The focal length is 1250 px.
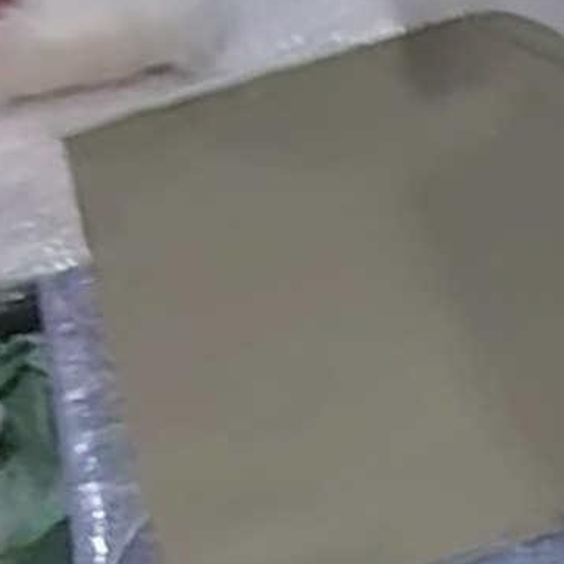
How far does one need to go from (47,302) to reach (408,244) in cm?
29.3

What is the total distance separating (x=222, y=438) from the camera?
894 millimetres

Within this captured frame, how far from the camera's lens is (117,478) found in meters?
0.891

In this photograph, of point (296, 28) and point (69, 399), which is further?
point (296, 28)

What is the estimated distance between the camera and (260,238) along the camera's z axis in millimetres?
1007

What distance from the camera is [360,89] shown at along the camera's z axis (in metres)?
1.119

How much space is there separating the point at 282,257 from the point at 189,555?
0.255m

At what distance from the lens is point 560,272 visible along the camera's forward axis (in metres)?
0.944

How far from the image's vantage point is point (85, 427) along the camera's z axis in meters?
0.920

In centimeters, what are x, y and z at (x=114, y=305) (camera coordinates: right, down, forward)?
(-13.1, 1.8, 98.5)

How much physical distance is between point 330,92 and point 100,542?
45.8 cm

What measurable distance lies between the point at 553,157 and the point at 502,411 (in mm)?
249

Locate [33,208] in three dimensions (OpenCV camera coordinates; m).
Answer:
(-0.212, -0.063, 1.064)

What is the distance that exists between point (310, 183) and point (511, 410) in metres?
0.270

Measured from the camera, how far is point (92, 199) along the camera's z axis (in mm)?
1052

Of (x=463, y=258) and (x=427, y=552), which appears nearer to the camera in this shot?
(x=427, y=552)

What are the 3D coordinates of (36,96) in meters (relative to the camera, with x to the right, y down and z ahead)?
(-0.229, -0.173, 1.149)

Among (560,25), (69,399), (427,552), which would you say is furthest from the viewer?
(560,25)

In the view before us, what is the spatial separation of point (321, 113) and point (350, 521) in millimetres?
393

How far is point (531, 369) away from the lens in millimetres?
896

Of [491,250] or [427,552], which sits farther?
[491,250]

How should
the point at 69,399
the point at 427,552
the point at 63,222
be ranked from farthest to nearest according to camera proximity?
the point at 63,222 > the point at 69,399 > the point at 427,552

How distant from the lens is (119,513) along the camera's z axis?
877mm
